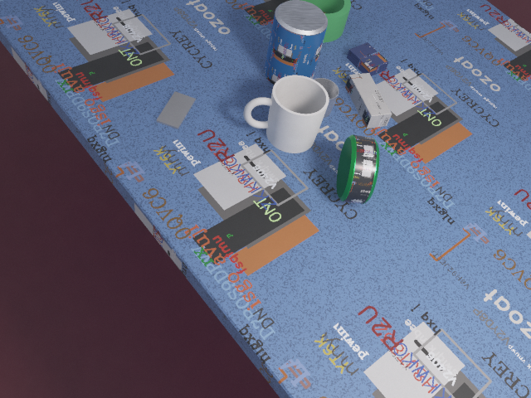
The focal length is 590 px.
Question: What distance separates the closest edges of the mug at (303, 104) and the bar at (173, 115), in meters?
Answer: 0.083 m

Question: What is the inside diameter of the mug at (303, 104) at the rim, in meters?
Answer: 0.067 m

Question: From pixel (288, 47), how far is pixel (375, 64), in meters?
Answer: 0.174 m

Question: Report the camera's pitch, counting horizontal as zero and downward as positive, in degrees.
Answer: 53°

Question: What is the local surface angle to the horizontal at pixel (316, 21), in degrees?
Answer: 0°

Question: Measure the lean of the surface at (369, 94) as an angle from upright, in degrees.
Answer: 90°

